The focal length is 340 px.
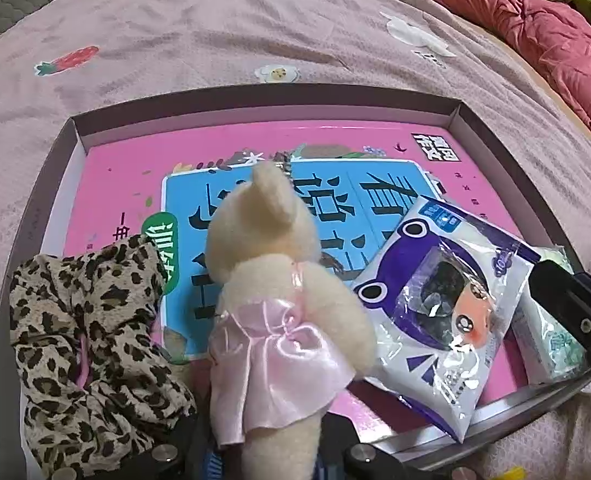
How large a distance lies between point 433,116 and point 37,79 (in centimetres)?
38.4

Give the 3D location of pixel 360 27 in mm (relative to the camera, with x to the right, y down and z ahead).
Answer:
(87, -277, 364)

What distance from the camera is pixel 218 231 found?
10.3 centimetres

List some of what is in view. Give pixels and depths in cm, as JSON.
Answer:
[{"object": "pink dress", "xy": [274, 312], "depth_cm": 8.9}, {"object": "pink book", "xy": [139, 165], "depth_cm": 19.3}, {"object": "leopard-print scrunchie", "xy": [89, 346], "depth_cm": 9.9}, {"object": "shallow purple box", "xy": [51, 204], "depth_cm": 15.3}, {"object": "purple-and-white packet", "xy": [437, 318], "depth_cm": 12.3}]

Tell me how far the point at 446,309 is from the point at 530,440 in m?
0.087

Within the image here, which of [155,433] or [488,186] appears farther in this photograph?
[488,186]

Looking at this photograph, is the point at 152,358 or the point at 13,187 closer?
the point at 152,358

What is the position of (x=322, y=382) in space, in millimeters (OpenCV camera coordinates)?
(7, 36, 80)

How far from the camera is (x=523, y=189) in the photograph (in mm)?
196

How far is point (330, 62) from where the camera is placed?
0.282 metres

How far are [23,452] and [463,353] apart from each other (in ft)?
0.582

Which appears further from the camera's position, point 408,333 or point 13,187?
point 13,187

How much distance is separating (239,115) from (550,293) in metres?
0.217

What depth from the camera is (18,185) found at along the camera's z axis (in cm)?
16.9

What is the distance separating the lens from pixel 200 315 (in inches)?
5.44

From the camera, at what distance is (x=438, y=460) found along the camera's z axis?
0.313 ft

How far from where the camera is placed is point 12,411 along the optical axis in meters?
0.083

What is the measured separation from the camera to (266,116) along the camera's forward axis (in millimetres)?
226
